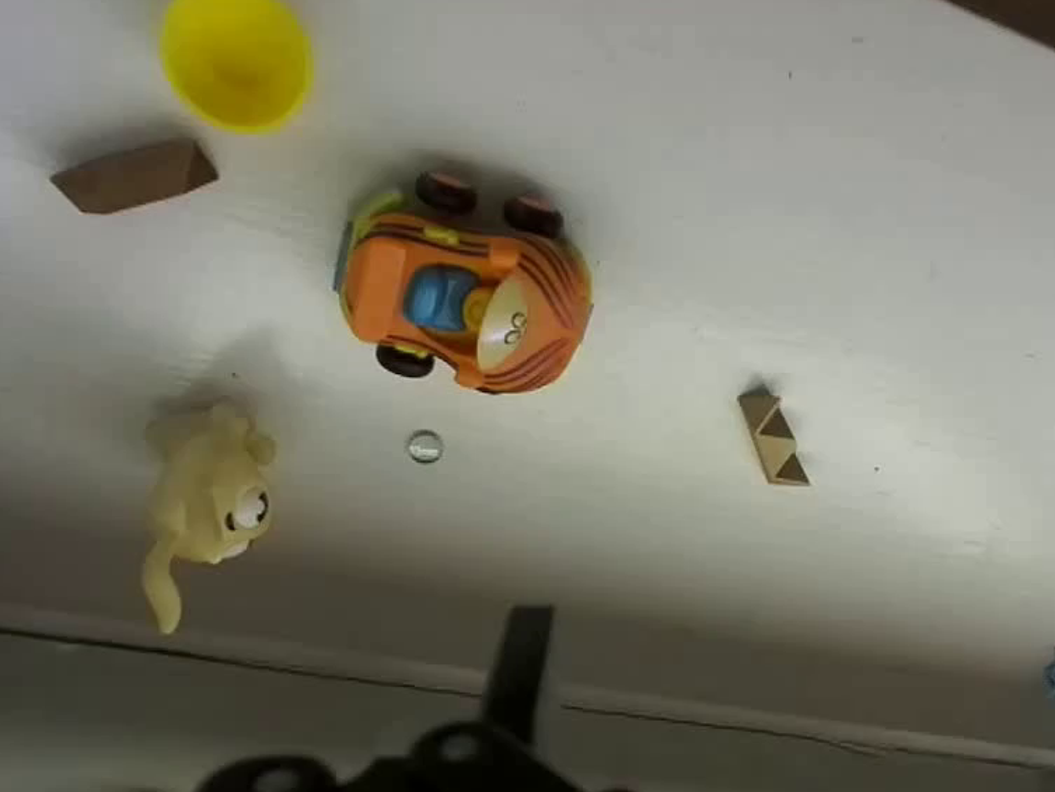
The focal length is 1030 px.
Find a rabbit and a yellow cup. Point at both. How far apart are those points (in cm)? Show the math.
Rabbit: pixel (213, 484), depth ≈ 47.7 cm
Yellow cup: pixel (236, 60), depth ≈ 47.6 cm
Difference in the image plane ≈ 19.6 cm
Depth difference = 47.7 - 47.6 = 0.1 cm
Distance = √(difference in the image plane² + depth difference²) = √(19.6² + 0.1²) = 19.6 cm
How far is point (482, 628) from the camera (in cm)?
68.5
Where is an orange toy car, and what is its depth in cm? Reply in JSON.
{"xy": [465, 295], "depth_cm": 52.6}
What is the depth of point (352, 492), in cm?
59.9
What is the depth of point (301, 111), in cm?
49.7
